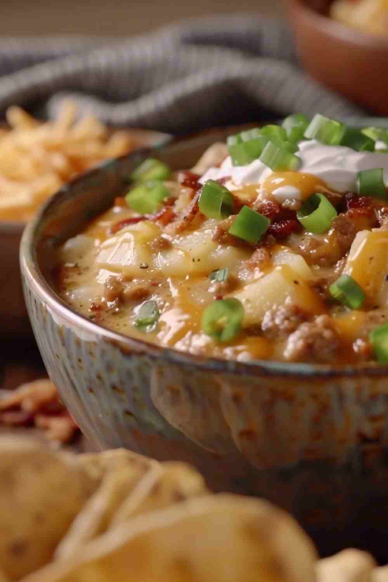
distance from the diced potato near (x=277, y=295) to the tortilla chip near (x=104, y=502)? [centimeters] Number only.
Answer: 9.9
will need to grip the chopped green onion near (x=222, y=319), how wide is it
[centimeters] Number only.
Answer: 1.1
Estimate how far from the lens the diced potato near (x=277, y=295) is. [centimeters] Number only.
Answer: 35.3
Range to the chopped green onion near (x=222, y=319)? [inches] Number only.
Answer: 13.6
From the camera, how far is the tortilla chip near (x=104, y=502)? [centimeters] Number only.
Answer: 27.5
